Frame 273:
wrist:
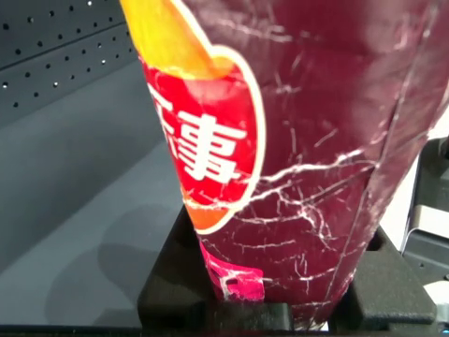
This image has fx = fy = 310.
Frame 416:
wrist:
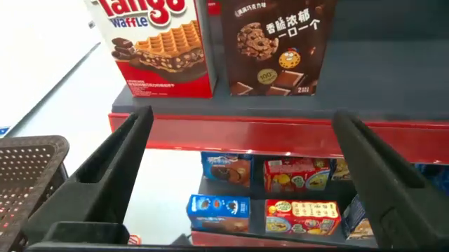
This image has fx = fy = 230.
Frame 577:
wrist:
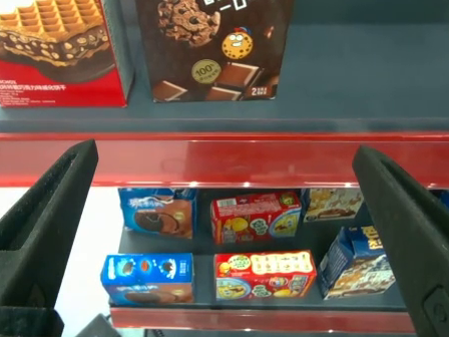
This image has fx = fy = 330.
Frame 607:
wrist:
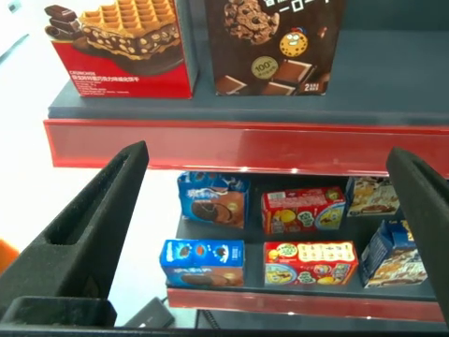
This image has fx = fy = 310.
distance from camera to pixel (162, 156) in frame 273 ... 12.8 inches
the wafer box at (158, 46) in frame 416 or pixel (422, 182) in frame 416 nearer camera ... pixel (422, 182) in frame 416
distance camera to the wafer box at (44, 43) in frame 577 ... 7.6 inches
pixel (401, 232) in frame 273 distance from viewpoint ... 17.3 inches
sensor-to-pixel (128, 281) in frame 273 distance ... 8.9 inches
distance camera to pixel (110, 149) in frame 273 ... 12.8 inches
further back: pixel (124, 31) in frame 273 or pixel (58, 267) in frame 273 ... pixel (124, 31) in frame 273
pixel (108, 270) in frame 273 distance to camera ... 9.1 inches
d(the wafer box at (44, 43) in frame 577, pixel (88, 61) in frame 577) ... 1.1 inches
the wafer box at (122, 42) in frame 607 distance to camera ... 8.7 inches
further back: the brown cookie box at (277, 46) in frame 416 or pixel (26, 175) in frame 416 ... pixel (26, 175) in frame 416
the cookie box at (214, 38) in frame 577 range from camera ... 8.0 inches
